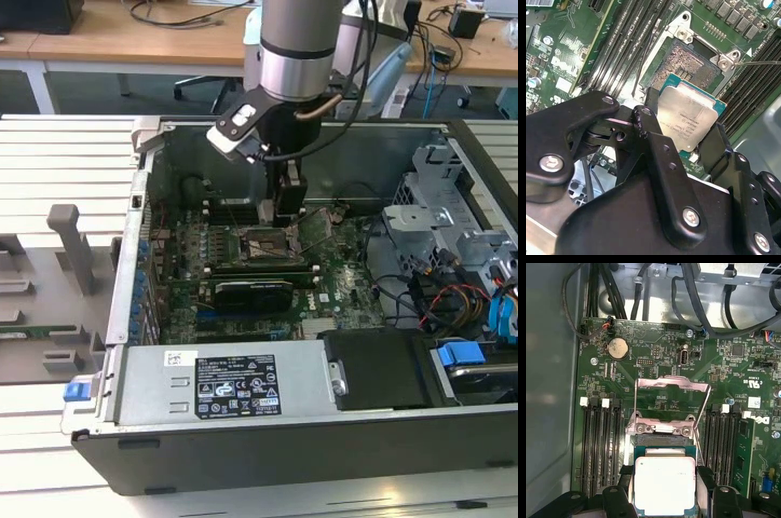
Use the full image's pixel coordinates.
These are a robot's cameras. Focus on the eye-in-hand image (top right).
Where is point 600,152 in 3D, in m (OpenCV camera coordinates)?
(-0.062, 0.029, 0.254)

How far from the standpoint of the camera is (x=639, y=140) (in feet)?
0.314

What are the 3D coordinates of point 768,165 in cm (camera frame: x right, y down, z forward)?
(9.9, 3.3, 17.4)

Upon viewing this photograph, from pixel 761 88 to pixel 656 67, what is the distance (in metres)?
0.104

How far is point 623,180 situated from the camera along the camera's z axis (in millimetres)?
96

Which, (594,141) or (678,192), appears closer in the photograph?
(678,192)

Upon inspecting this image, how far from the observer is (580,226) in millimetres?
54

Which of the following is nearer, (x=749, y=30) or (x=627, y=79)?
(x=749, y=30)

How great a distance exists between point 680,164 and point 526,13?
0.143 m

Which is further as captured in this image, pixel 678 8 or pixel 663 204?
pixel 678 8

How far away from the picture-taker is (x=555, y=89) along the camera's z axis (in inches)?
8.65

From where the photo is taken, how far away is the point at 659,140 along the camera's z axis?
3.47 inches

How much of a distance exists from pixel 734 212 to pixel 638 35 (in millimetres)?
163

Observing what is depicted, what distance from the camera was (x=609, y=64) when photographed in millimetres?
200

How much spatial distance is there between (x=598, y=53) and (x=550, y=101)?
0.079 m

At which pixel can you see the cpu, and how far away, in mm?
(687, 123), 144 mm

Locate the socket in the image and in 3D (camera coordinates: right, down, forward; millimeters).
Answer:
(692, 60), at (36, -62, 191)

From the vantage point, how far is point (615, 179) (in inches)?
11.59

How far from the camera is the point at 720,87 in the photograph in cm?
20.2
